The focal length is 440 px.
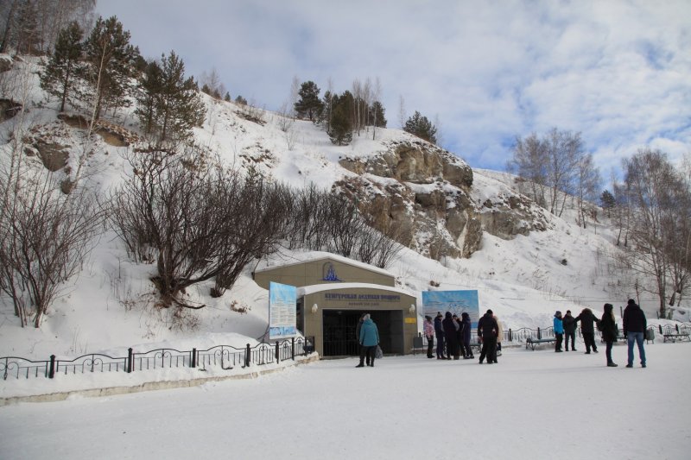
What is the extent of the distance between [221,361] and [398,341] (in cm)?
1265

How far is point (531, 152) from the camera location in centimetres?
6850

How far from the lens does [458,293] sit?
77.9 ft

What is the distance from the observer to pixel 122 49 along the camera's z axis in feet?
120

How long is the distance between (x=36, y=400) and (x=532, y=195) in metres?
72.3

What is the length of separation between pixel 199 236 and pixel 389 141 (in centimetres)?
4101

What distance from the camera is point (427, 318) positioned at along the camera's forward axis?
65.9ft

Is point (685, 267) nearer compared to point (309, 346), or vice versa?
point (309, 346)

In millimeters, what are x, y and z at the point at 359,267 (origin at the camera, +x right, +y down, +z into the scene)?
(812, 2115, 24875)

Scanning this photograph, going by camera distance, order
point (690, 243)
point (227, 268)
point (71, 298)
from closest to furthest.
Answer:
point (71, 298)
point (227, 268)
point (690, 243)

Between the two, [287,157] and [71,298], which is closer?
[71,298]

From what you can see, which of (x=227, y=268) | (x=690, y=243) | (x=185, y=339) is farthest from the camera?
(x=690, y=243)

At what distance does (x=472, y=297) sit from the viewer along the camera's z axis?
23.5m

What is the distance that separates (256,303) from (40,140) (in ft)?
72.9

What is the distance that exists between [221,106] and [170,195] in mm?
44410

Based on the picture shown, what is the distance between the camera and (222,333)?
14.2 metres

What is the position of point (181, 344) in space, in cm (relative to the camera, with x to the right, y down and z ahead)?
(-442, 310, 1178)

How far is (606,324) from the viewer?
12484mm

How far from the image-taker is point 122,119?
39.5m

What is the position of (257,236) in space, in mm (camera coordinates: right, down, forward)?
(-3896, 307, 19406)

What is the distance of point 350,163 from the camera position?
4947 centimetres

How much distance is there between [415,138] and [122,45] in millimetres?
34280

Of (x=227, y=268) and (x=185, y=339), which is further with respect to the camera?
(x=227, y=268)
